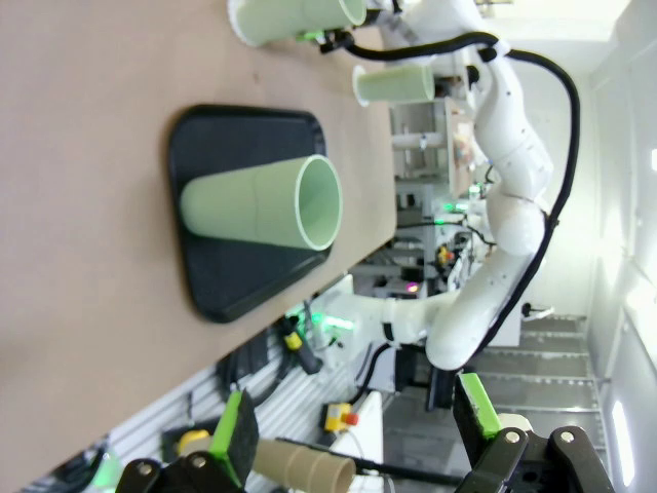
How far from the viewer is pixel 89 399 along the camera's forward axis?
0.938 ft

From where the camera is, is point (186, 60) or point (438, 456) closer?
point (186, 60)

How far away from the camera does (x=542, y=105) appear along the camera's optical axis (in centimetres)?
394.0

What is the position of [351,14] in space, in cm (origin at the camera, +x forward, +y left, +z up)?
(41.1, -2.8, 30.5)

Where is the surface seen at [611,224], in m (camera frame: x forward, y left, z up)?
(3.772, -3.556, 0.365)

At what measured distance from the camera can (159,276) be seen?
366 mm

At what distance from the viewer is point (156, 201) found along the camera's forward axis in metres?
0.358

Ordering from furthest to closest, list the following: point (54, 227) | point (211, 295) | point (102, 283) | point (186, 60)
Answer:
point (211, 295) > point (186, 60) > point (102, 283) > point (54, 227)

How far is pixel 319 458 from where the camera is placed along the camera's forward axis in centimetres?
58.6

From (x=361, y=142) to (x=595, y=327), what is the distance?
4.894 meters

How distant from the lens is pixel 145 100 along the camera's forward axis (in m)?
0.329

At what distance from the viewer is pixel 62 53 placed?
235 mm

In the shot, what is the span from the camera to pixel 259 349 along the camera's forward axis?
726 millimetres

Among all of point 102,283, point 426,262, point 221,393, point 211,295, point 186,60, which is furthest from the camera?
point 426,262

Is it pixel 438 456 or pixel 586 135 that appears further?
pixel 586 135

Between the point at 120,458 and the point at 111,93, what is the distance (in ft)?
1.653

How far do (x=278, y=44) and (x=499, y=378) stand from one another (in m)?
4.531

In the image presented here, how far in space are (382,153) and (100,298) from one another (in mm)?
767

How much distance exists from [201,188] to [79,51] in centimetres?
19.3

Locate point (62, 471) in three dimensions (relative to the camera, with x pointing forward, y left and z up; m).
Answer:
(0.336, 0.353, -0.288)

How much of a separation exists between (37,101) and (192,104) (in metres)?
0.191

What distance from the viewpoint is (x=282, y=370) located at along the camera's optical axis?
32.86 inches

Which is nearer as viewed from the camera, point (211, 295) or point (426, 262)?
point (211, 295)
